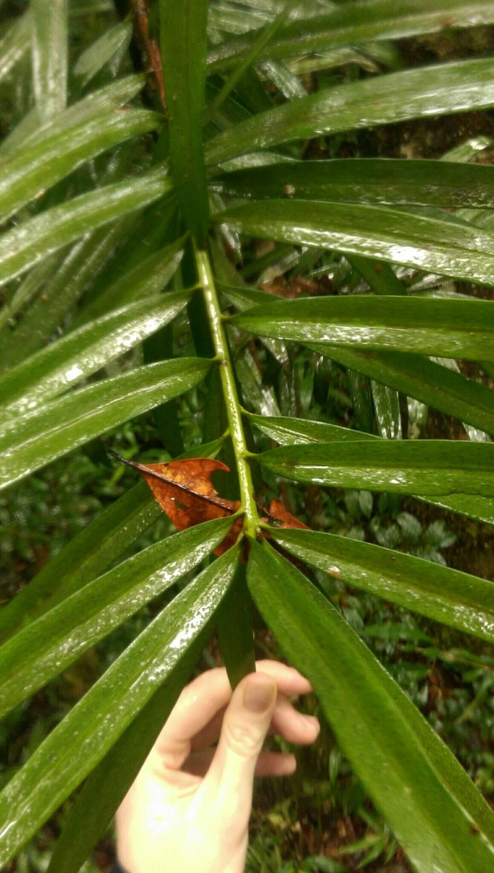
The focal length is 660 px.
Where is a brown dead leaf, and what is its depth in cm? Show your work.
Pixel: (199, 495)
Edge pixels: (108, 453), (306, 528)
Size in pixels = sqrt((306 - 108)^2 + (528 - 453)^2) = 212 px
Actual size ≈ 9.6 cm
Depth = focal length * actual size / size in pixels = 660 * 9.6 / 212 = 29.9 cm
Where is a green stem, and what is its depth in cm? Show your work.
Pixel: (229, 393)
Edge pixels: (203, 251), (255, 534)
Size in pixels = sqrt((255 - 203)^2 + (534 - 251)^2) = 288 px
Actual size ≈ 14.0 cm
Depth = focal length * actual size / size in pixels = 660 * 14.0 / 288 = 32.1 cm
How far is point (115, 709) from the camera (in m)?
0.237
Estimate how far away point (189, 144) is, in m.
0.332
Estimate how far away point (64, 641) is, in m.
0.249
